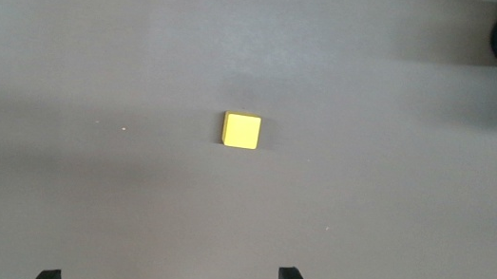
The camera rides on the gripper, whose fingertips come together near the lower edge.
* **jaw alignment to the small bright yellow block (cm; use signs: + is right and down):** 8.7, -3.7
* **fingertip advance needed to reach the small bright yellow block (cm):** 40.2
